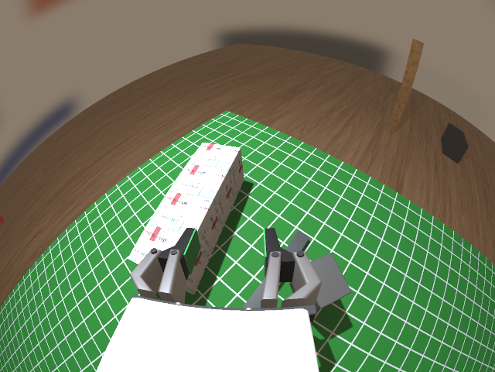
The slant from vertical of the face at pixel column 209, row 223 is 0°.
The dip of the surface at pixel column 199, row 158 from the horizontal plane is 0°.
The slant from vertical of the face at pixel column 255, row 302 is 90°.
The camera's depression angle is 50°.
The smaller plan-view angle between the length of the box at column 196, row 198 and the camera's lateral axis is 72°.
